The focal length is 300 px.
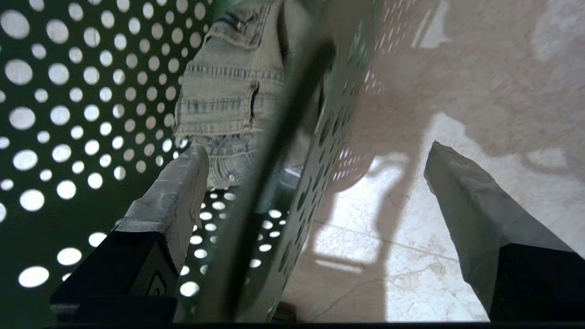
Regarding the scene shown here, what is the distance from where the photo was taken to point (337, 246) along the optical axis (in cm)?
45.9

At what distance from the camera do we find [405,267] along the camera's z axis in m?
0.43

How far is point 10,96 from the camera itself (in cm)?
24.2

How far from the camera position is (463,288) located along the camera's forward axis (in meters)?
0.41

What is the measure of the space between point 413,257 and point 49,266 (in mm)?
436

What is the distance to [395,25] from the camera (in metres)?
0.37

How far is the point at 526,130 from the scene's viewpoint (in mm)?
344

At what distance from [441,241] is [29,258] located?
473 millimetres

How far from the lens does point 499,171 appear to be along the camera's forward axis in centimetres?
36.3

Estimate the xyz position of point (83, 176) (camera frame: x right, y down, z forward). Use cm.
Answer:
(-23.3, 1.4, 31.8)

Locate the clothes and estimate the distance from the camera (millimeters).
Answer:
(228,91), 343 millimeters

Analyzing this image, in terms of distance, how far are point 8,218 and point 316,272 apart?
1.286ft

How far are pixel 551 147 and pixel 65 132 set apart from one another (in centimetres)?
53.8

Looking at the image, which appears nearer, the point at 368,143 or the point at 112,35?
the point at 112,35

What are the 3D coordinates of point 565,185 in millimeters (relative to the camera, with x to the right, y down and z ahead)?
(325, 27, 343)

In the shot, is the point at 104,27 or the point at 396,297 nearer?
the point at 104,27

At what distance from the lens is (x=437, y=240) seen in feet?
1.33

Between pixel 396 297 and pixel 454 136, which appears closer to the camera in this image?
pixel 454 136
